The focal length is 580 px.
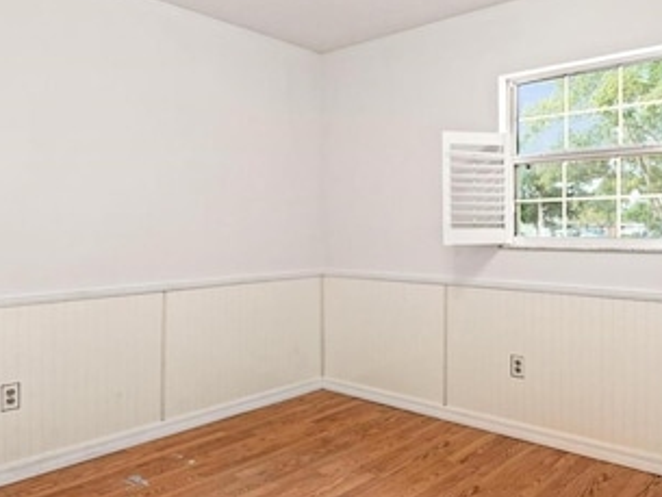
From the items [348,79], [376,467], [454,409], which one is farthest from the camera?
[348,79]

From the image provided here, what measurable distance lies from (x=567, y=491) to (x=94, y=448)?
2.37 meters

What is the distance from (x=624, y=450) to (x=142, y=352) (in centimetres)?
261

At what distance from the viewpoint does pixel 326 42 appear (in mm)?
4117

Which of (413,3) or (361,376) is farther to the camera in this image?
(361,376)

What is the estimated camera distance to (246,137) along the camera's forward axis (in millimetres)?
3906

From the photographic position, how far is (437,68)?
12.0 feet

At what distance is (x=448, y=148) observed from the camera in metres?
3.31

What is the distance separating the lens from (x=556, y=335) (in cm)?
312

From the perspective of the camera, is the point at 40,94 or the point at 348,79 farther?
the point at 348,79

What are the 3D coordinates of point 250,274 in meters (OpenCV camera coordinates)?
(-0.52, 0.17, 3.94)

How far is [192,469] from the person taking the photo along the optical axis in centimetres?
296

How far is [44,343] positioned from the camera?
2.99m

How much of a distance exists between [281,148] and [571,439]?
2612 millimetres

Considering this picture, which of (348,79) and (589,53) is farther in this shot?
(348,79)

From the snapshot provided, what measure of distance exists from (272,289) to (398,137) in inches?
52.9

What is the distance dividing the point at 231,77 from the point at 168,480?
2.42 m

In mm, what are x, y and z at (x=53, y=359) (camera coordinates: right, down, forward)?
(-1375, 552, 3025)

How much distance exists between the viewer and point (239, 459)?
3.08 meters

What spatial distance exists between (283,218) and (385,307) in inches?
37.5

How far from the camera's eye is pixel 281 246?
414cm

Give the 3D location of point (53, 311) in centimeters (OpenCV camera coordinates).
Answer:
(-137, 31, 302)

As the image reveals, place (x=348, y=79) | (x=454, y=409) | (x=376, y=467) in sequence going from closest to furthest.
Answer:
(x=376, y=467), (x=454, y=409), (x=348, y=79)
